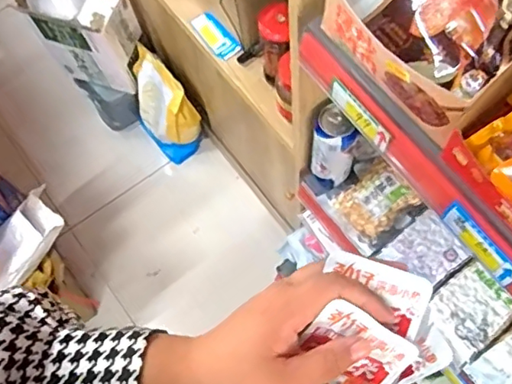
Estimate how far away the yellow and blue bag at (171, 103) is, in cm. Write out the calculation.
Edges: (135, 49), (197, 151)
Real size ≈ 31.9 cm
Size in the image = √((197 − 135)² + (151 − 49)²) = 119 px
Focal length ≈ 550 px
Distance = focal length × real size ÷ size in the image = 550 × 31.9 ÷ 119 = 147.4 cm
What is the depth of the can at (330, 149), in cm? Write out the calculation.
Edges: (337, 106), (322, 182)
Real size ≈ 11.9 cm
Size in the image = √((337 − 322)² + (182 − 106)²) = 77 px
Distance = focal length × real size ÷ size in the image = 550 × 11.9 ÷ 77 = 85.0 cm
